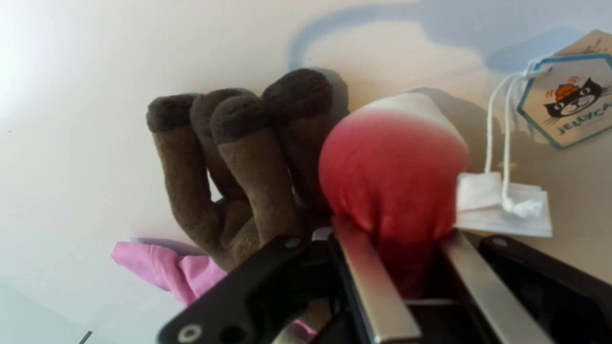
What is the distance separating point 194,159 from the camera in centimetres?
16.0

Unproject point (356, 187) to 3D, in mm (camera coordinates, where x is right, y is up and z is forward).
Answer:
(17, -5, 125)

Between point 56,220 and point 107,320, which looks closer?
point 56,220

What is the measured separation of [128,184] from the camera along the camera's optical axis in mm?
284

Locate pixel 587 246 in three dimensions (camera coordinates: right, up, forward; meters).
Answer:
(0.142, -0.037, 0.177)

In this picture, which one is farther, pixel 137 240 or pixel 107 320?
pixel 107 320

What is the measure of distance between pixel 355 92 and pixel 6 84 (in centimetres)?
25.5

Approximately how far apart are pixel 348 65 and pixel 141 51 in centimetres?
11.7

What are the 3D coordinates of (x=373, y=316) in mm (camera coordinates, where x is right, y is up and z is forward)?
(15, -33, 80)

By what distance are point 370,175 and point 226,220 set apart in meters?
0.079

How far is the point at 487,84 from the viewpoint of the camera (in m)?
0.145

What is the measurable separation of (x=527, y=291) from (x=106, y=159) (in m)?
0.282

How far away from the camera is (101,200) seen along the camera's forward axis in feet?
1.018

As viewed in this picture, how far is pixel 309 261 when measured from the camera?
0.115 metres

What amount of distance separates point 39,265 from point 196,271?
11.80 inches

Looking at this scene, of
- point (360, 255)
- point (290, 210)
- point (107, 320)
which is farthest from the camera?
point (107, 320)

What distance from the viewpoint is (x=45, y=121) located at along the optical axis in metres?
0.266

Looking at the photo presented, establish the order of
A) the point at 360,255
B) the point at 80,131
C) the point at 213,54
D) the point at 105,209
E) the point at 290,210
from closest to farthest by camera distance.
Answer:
the point at 360,255 → the point at 290,210 → the point at 213,54 → the point at 80,131 → the point at 105,209

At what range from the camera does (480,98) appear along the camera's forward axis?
5.87 inches

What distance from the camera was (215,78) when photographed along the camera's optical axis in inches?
7.43

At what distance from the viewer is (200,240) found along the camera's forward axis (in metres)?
0.167

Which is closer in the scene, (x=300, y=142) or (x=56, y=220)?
(x=300, y=142)

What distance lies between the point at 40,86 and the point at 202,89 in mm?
133
